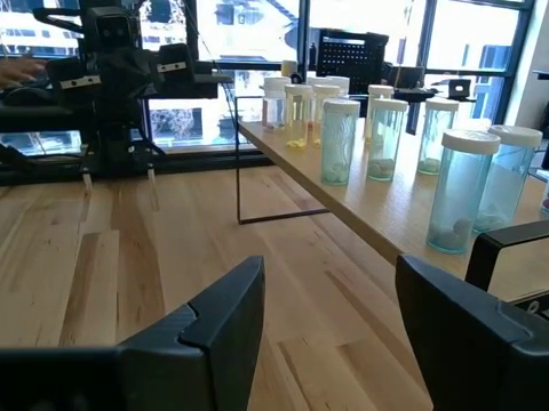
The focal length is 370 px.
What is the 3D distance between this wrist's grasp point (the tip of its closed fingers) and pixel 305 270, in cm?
34.2

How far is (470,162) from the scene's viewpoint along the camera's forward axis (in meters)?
0.186

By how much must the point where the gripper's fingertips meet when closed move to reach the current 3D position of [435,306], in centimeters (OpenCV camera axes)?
(1.7, 0.4, -2.8)

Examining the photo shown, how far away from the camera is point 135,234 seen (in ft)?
1.679

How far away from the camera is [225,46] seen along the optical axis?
3.344 meters

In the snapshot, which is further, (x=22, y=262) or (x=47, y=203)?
(x=47, y=203)

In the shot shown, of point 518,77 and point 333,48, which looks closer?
point 333,48

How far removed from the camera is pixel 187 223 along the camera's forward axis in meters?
0.548

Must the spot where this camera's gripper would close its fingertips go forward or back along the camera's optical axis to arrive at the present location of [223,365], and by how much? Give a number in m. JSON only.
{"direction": "back", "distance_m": 0.042}

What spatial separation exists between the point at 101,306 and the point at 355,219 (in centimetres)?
27.7

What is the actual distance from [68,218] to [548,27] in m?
5.277

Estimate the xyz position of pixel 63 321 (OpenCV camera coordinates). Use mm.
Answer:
(-195, 108, 357)

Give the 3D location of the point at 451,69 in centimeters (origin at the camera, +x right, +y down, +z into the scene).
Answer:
(203.1, -157.1, 410.1)

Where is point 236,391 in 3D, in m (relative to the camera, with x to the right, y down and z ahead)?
(-0.008, 0.037, 0.075)

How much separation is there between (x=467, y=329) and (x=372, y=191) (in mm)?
216

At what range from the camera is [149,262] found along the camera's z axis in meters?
0.453

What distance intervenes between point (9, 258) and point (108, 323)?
0.188m

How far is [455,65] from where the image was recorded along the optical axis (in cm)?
410.0

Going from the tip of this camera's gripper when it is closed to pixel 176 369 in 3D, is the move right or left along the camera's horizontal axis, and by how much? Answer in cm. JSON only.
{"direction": "left", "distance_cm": 3.1}

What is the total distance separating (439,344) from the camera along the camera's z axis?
0.078 meters

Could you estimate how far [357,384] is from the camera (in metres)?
0.294

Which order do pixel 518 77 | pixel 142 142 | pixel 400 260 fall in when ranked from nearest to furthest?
pixel 400 260
pixel 142 142
pixel 518 77

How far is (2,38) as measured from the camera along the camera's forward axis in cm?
273.2

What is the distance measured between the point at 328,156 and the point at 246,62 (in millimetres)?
3397

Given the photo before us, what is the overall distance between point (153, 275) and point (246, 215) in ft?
0.617

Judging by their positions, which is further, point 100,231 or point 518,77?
point 518,77

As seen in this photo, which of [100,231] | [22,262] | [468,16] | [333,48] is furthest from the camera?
[468,16]
